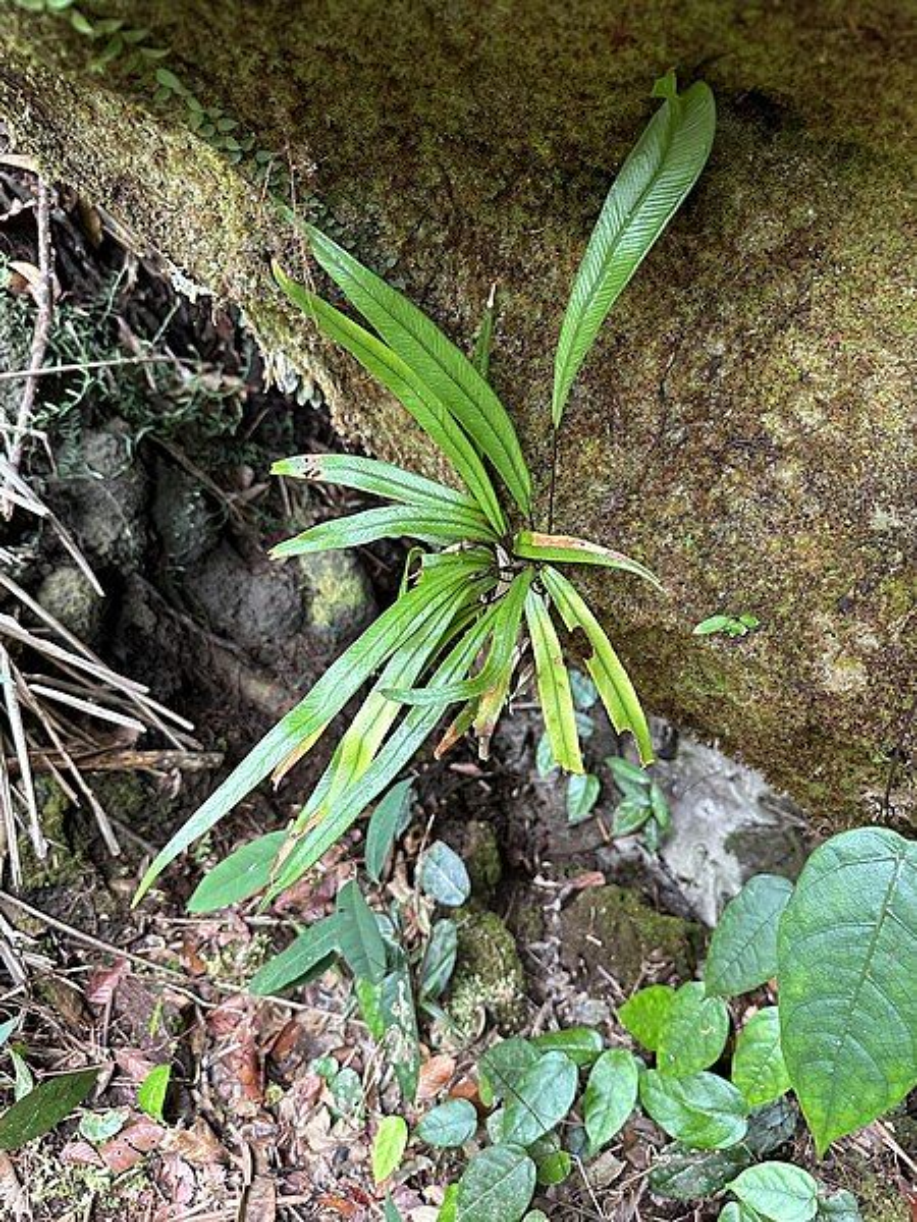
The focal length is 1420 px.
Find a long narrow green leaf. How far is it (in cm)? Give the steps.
Pixel: (634, 220)
Edges: (553, 416), (699, 82)
Span in the image = sqrt((699 - 553)^2 + (416 - 82)^2) = 365 px
Physical span ≈ 18.2 cm
Distance from the camera = focal length * physical span / span in the image = 1420 * 18.2 / 365 = 70.8 cm
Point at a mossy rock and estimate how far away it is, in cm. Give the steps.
Pixel: (624, 937)
Edges: (561, 925), (699, 950)
Span in the image = sqrt((699 - 561)^2 + (950 - 925)^2) = 140 px
Physical span ≈ 10.2 cm
Distance from the camera = focal length * physical span / span in the image = 1420 * 10.2 / 140 = 103.5 cm
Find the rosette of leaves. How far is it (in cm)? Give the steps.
Pixel: (463, 526)
Edges: (274, 893), (671, 74)
Span in the image = sqrt((671 - 274)^2 + (893 - 74)^2) = 910 px
Physical span ≈ 50.5 cm
Distance from the camera = focal length * physical span / span in the image = 1420 * 50.5 / 910 = 78.8 cm
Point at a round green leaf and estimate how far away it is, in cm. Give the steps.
Pixel: (746, 937)
Edges: (722, 994), (775, 874)
Span in the image = sqrt((775 - 722)^2 + (994 - 874)^2) = 131 px
Physical span ≈ 7.8 cm
Distance from the camera = focal length * physical span / span in the image = 1420 * 7.8 / 131 = 84.5 cm
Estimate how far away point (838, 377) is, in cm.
74.9
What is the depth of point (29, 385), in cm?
97.1
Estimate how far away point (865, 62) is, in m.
0.661
